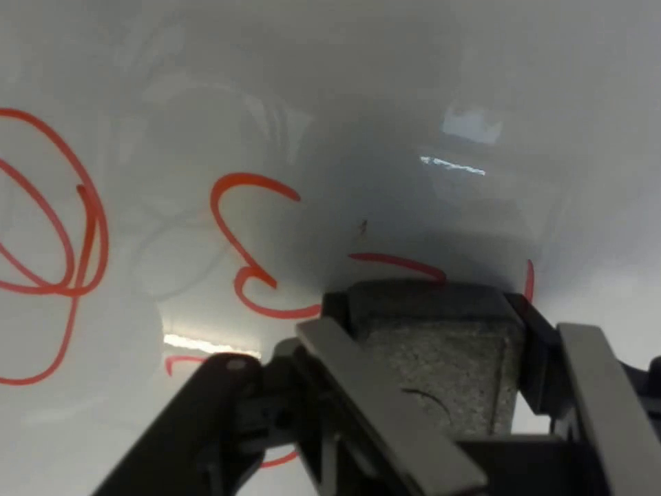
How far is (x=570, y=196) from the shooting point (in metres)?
0.148

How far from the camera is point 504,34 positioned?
134 mm

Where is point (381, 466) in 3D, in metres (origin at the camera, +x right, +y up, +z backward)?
(0.008, -0.036, -0.083)

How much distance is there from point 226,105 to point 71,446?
13.8 cm

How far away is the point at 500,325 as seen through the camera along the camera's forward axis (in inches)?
5.24

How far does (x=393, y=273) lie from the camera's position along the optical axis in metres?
0.157

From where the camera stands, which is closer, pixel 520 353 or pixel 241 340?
pixel 520 353

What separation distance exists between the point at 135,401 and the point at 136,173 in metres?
0.082

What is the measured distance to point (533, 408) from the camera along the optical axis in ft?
0.474

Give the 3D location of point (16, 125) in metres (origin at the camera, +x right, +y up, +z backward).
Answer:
(-0.089, 0.035, -0.143)

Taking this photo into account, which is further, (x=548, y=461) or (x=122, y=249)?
(x=122, y=249)

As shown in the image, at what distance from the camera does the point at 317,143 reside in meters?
0.144

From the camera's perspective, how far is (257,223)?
153 millimetres

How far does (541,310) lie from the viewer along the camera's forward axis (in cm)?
16.0

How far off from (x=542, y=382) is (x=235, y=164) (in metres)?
0.104

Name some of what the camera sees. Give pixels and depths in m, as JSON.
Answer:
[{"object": "curved stroke", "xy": [247, 180], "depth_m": 0.148}, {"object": "marker eraser", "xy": [464, 376], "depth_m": 0.137}]

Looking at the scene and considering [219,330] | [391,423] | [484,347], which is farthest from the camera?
[219,330]

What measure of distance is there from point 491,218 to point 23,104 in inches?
5.40
